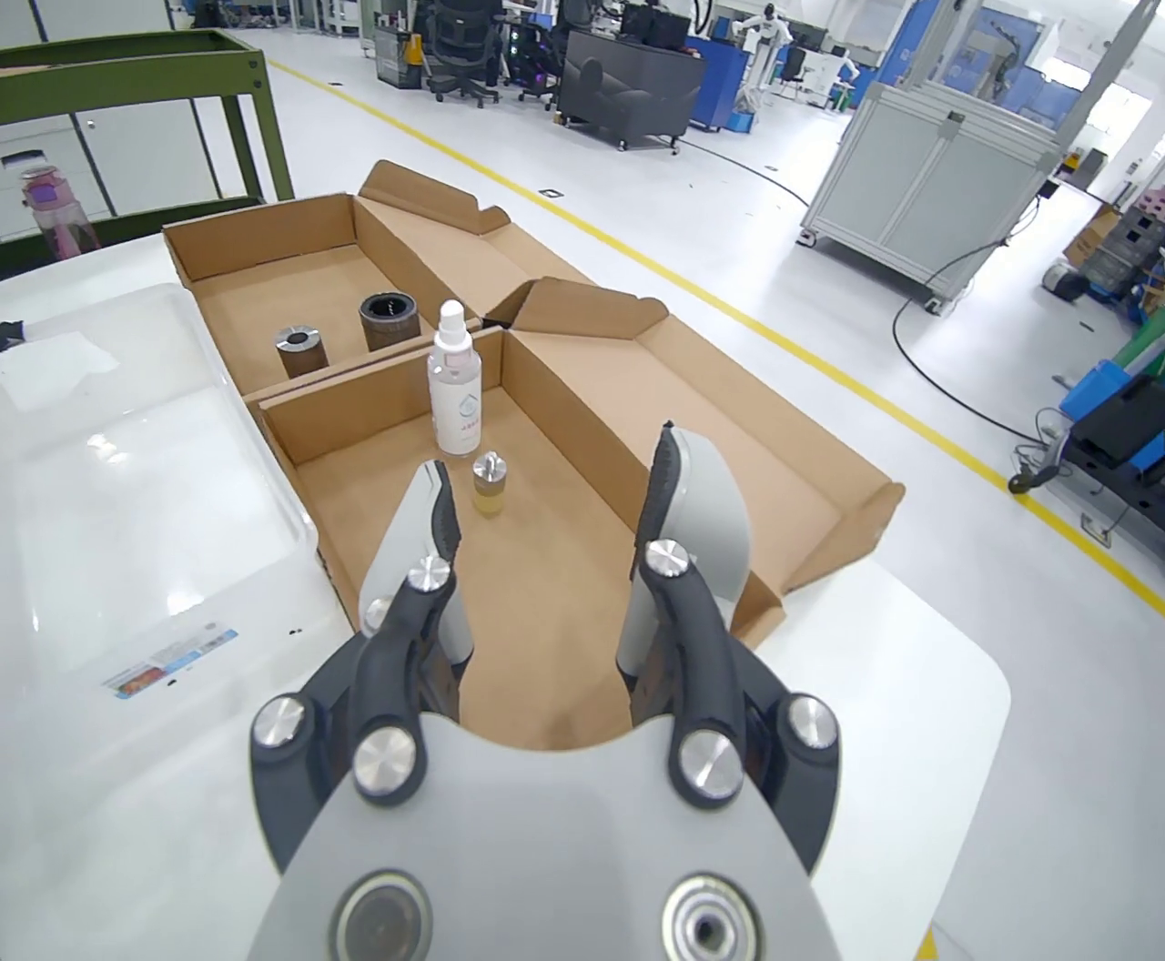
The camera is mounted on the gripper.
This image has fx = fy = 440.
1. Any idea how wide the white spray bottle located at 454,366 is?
About 3.8 centimetres.
